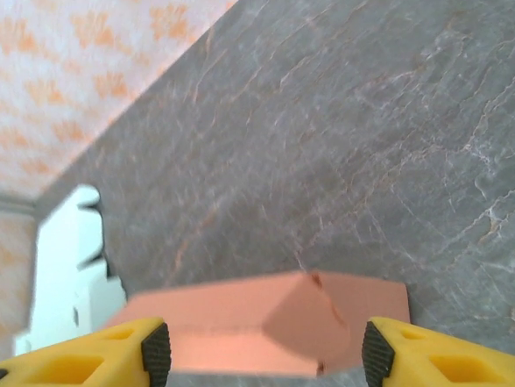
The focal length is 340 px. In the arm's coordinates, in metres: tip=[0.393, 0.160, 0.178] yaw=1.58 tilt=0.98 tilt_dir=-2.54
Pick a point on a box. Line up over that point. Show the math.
Box: pixel (270, 325)
Where the gripper would land: (432, 319)
Offset right in the image ≈ -0.020 m
Offset up in the image ≈ 0.001 m
Image right, in the arm's axes = (cos(yaw), sin(yaw)) = (cos(1.58), sin(1.58)) = (-0.009, 1.000)
Image up, in the arm's axes = (-sin(yaw), cos(yaw)) = (-1.000, -0.009)
Move = offset right × image right + offset up × image up = -0.020 × (-0.009, 1.000) + 0.001 × (-1.000, -0.009) = (-0.001, -0.020) m
Target = tip + move = (0.393, 0.160) + (-0.001, -0.020) = (0.392, 0.140) m
Distance to move = √((-0.001)² + (-0.020)²) = 0.02002 m
Already lined up (within 0.02 m)? 0.02002 ≥ 0.02, so no
